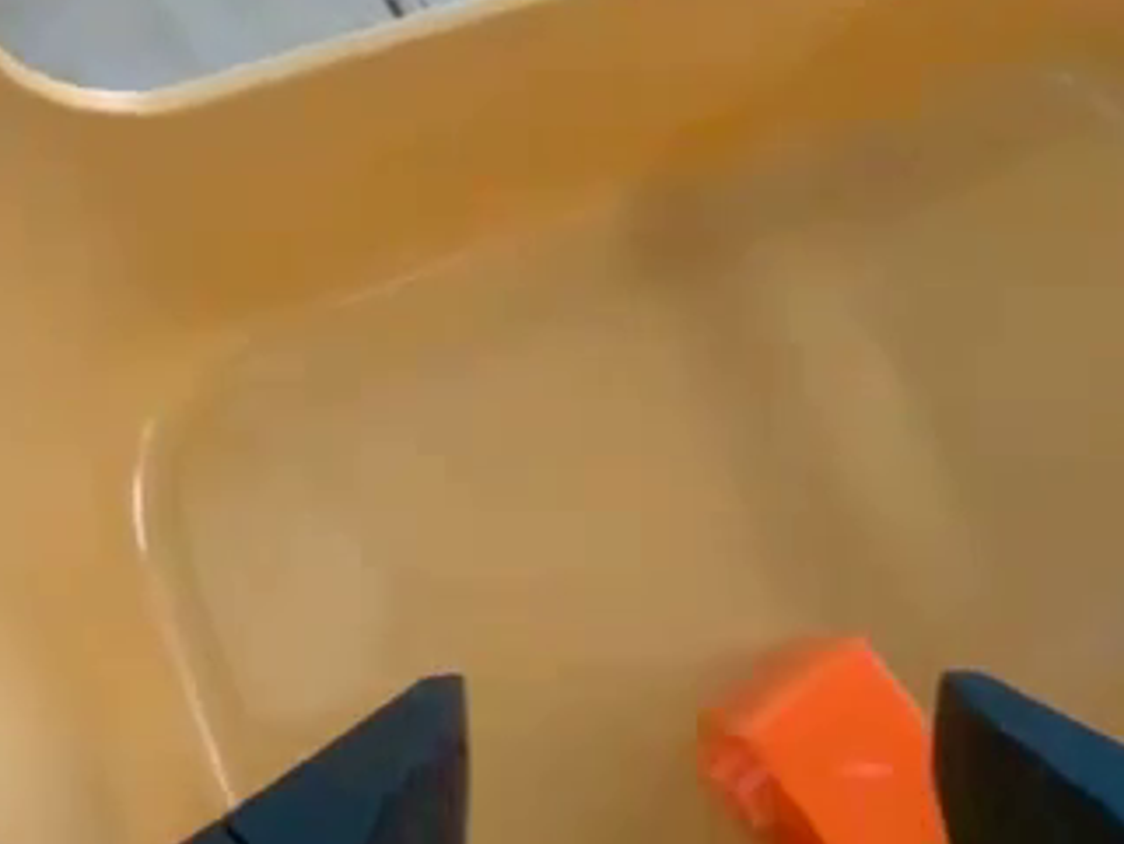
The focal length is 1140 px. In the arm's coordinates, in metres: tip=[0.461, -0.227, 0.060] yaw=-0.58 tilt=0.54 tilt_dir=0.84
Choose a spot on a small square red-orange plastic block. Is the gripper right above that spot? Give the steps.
Small square red-orange plastic block: at (814, 737)
Going straight down, the gripper lands at: (638, 722)
Offset right in the image ≈ 0.018 m
Offset up in the image ≈ -0.002 m
Image right, in the arm's axes = (cos(yaw), sin(yaw)) = (cos(-0.58), sin(-0.58)) = (0.836, -0.548)
Image up, in the arm's axes = (-sin(yaw), cos(yaw)) = (0.548, 0.836)
Move = offset right · image right + offset up · image up = 0.018 · (0.836, -0.548) + (-0.002) · (0.548, 0.836) = (0.014, -0.012) m
New position = tip + move = (0.461, -0.227) + (0.014, -0.012) = (0.475, -0.239) m
Length of the move = √(0.014² + (-0.012)²) = 0.018 m
Lined up (within 0.02 m)? 0.018 < 0.02, so yes
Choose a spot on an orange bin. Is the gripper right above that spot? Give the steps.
Orange bin: at (971, 281)
Going straight down, the gripper lands at: (638, 722)
Offset right in the image ≈ 0.054 m
Offset up in the image ≈ 0.070 m
Image right, in the arm's axes = (cos(yaw), sin(yaw)) = (cos(-0.58), sin(-0.58)) = (0.836, -0.548)
Image up, in the arm's axes = (-sin(yaw), cos(yaw)) = (0.548, 0.836)
Move = offset right · image right + offset up · image up = 0.054 · (0.836, -0.548) + 0.070 · (0.548, 0.836) = (0.084, 0.029) m
New position = tip + move = (0.461, -0.227) + (0.084, 0.029) = (0.545, -0.198) m
Length of the move = √(0.084² + 0.029²) = 0.089 m
Lined up (within 0.02 m)? 0.089 ≥ 0.02, so no
